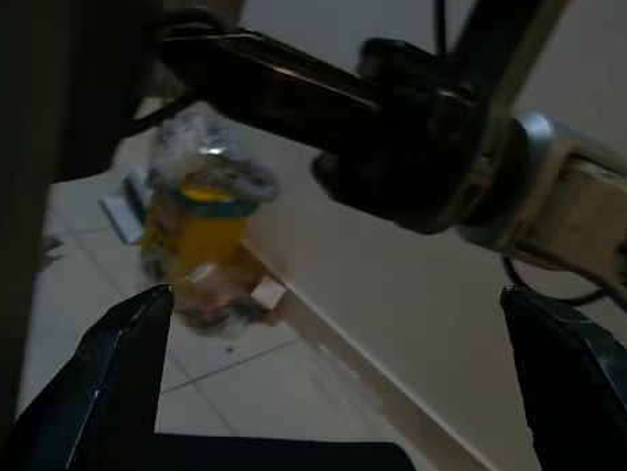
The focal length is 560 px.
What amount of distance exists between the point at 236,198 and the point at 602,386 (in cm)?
103.9

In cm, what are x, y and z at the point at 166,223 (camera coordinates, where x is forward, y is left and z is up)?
(117.4, 31.1, 2.6)

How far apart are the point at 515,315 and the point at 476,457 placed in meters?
1.07

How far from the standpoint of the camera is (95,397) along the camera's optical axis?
7.4cm

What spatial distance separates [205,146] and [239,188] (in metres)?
0.10

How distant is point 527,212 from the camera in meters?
0.22

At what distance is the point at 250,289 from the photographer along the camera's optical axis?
1224 mm

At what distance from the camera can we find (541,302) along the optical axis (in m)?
0.10

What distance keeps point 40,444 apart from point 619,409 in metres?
0.07

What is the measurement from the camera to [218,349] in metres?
1.14

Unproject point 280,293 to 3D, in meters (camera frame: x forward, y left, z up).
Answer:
(1.222, 0.071, -0.127)

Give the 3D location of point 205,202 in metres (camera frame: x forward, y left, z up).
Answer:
(1.073, 0.209, 0.064)

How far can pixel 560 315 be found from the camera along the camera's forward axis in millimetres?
92

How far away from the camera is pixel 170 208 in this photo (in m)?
1.15

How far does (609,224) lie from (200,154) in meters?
0.91

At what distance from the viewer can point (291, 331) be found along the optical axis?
4.083 ft

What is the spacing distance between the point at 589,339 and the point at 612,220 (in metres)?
0.16

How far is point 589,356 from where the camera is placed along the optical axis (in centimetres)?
8.2
